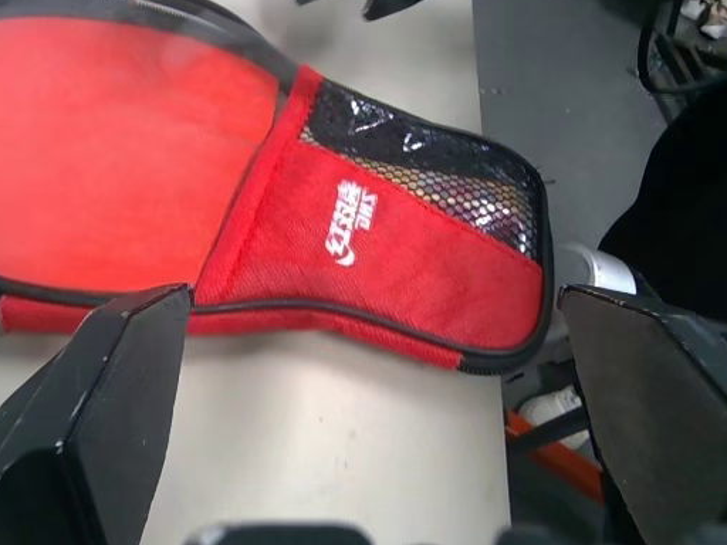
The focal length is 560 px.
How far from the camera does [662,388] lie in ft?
0.250

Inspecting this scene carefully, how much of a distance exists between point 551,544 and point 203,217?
16.9cm

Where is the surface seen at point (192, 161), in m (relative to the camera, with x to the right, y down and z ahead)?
(-0.066, -0.043, 0.214)

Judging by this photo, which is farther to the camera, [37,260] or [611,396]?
[37,260]

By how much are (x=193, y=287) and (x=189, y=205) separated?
0.123 ft

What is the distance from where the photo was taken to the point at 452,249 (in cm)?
21.7

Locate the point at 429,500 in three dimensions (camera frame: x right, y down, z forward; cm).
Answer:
(2.2, 7.5, 18.7)

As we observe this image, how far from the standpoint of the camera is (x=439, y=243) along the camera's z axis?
0.217m

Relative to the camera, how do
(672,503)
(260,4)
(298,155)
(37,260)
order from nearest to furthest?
(672,503)
(37,260)
(298,155)
(260,4)

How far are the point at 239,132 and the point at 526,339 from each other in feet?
0.457

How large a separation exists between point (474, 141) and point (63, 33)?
0.184m

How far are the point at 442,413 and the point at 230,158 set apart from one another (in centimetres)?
12.6

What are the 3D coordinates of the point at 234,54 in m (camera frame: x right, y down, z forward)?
(-0.059, -0.101, 0.251)

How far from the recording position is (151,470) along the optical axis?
0.078 metres

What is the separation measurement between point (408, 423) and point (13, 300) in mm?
132

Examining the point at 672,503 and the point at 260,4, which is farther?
the point at 260,4

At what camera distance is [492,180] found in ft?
0.793

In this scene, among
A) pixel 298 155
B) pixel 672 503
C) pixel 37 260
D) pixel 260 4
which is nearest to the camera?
pixel 672 503

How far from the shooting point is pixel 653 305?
0.280 ft

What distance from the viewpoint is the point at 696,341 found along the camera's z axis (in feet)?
0.243

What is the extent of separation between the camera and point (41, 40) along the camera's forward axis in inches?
8.75

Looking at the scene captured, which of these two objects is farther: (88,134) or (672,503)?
(88,134)

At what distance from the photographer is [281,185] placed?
0.680ft
